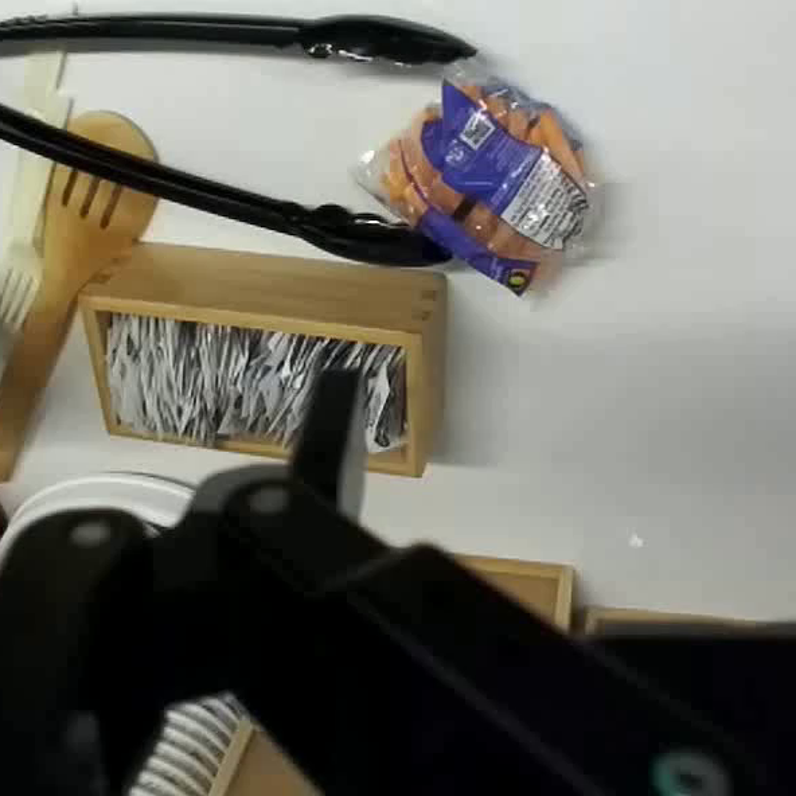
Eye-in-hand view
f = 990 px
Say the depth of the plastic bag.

Around 43.6 centimeters

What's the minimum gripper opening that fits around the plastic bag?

Around 9.2 centimeters

